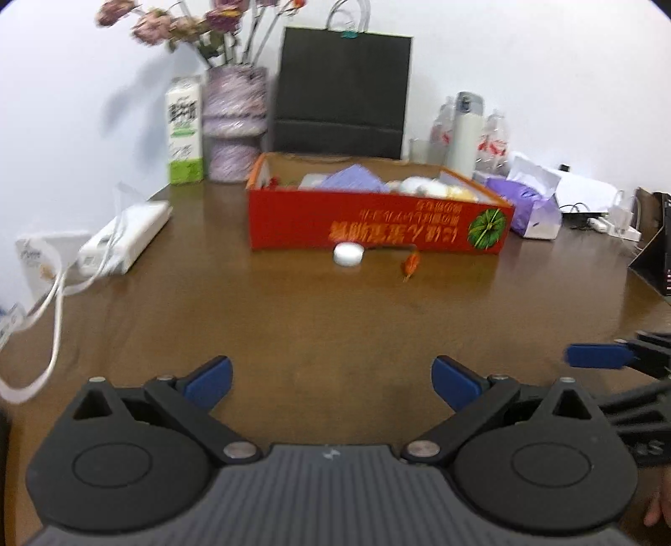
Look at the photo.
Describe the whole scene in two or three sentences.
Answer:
A brown table stands against a pale wall, with a red cardboard box of assorted items, a dark paper bag, a vase of flowers, bottles and a tissue pack toward the back. A white power strip with cables lies on the left, and a small white round item and a small orange object sit in front of the box. Black gripper parts with blue tips fill the foreground.
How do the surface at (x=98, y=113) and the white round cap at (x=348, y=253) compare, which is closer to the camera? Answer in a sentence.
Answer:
In this photo, of the surface at (x=98, y=113) and the white round cap at (x=348, y=253), the one closer to the camera is the white round cap at (x=348, y=253).
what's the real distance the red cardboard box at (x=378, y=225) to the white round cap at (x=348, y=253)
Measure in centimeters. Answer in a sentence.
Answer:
The white round cap at (x=348, y=253) lies at a distance from the red cardboard box at (x=378, y=225) of about 4.7 cm.
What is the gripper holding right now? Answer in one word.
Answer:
Nothing
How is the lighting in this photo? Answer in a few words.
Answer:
Bright and fairly even
